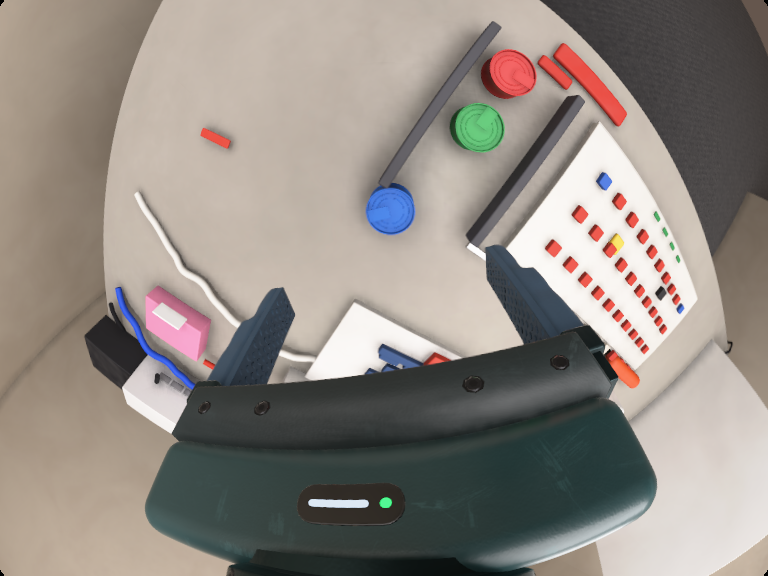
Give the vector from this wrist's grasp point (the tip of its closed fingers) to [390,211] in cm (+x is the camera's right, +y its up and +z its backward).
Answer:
(0.7, 8.1, -15.4)

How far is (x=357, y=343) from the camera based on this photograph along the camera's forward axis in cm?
43.0

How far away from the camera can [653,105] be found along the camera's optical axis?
700 mm

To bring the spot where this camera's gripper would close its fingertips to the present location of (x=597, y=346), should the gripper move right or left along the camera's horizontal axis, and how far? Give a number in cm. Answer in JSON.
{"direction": "right", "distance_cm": 6.2}

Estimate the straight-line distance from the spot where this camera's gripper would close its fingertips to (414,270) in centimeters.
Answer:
22.9

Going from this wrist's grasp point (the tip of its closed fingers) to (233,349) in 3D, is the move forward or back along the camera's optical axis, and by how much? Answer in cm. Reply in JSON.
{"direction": "back", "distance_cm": 4.4}

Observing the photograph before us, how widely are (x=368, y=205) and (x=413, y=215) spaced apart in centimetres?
5.0

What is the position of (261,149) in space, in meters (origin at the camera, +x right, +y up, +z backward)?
(-0.151, 0.170, -0.303)

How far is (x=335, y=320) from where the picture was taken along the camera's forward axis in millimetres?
425

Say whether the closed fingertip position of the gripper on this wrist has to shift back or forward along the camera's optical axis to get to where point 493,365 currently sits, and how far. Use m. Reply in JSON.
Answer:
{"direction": "back", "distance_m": 0.093}

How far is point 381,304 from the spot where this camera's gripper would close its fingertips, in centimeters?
25.5

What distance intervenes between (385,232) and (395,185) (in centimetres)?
5.5

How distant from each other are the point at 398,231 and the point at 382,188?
0.051 m

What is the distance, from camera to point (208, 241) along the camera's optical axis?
1.207 ft

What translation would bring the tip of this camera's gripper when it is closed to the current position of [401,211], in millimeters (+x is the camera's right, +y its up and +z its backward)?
(19, 81, -153)

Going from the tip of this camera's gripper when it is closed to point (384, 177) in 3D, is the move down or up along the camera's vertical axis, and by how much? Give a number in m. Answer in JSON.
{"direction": "up", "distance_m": 0.109}

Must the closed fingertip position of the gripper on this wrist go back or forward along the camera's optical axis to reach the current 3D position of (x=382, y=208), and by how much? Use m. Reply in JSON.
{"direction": "forward", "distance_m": 0.151}

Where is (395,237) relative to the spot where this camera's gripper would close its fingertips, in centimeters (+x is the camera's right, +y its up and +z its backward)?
(1.4, 6.0, -20.2)

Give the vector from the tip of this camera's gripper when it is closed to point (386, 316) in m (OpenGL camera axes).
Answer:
(0.004, -0.044, -0.258)

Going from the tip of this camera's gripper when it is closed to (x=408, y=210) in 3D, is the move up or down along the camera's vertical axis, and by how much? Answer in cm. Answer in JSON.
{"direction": "up", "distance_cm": 8.2}
